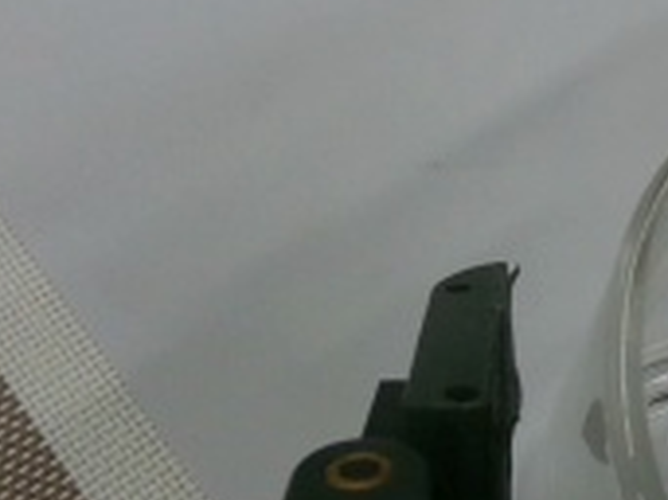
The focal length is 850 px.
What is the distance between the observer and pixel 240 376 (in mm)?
157

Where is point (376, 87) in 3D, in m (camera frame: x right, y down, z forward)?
(0.010, -0.034, 0.184)

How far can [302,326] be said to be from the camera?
0.161 metres

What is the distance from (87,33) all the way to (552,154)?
0.100m

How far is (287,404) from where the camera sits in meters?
0.154

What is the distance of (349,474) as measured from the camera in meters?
0.070

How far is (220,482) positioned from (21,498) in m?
0.031

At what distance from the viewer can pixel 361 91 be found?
0.183 metres

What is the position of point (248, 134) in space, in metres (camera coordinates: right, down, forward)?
(-0.016, -0.023, 0.180)

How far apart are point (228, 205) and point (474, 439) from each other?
0.357ft

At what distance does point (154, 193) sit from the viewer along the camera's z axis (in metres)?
0.175

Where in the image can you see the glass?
[615,498]

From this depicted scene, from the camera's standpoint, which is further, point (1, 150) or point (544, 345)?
point (1, 150)

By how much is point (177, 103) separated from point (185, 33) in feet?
0.059

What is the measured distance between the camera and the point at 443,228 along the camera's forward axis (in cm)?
16.8

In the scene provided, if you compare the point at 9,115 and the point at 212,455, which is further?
the point at 9,115

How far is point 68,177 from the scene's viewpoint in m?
0.177
